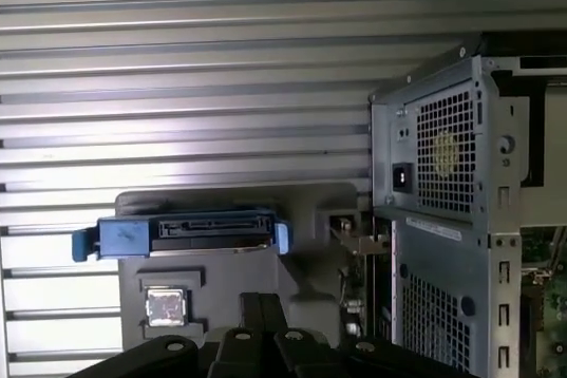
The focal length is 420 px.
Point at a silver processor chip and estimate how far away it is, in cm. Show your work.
Position in the image: (167, 303)
Endpoints: (146, 307), (186, 307)
Span in the image = 186 - 146 = 40 px
Real span ≈ 3.5 cm
Depth = focal length × real span / span in the image = 420 × 3.5 / 40 = 36.8 cm
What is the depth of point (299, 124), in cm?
37.5
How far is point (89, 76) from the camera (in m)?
0.372
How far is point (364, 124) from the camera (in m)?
0.375
